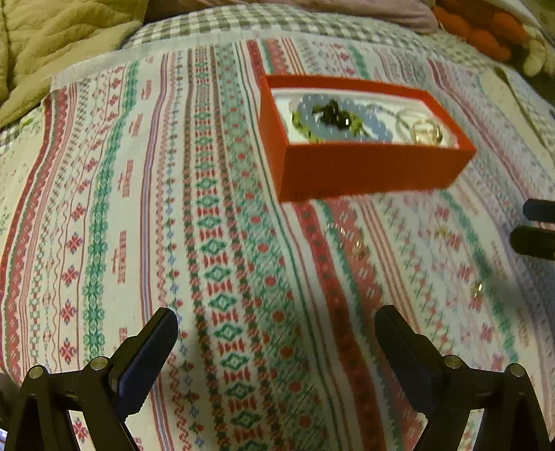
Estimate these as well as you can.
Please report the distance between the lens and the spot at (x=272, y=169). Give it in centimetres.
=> 18.8 cm.
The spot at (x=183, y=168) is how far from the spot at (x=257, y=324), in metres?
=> 0.141 m.
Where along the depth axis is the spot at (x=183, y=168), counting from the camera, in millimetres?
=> 196 mm.
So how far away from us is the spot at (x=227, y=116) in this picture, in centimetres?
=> 22.4 cm.
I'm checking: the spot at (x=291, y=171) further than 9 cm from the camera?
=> Yes.
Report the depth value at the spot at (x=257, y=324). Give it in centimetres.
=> 14.6 cm.
